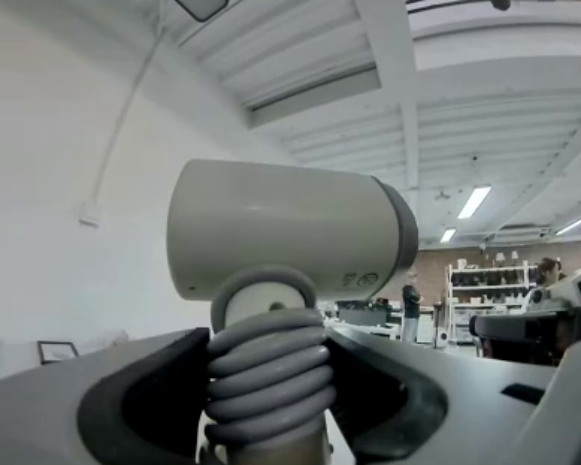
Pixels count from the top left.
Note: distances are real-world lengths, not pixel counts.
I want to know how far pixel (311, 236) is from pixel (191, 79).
~171.1 centimetres.
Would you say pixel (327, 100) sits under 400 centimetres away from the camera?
Yes.
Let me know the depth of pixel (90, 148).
~74.5 centimetres.
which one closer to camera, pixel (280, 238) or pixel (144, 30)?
Pixel (280, 238).
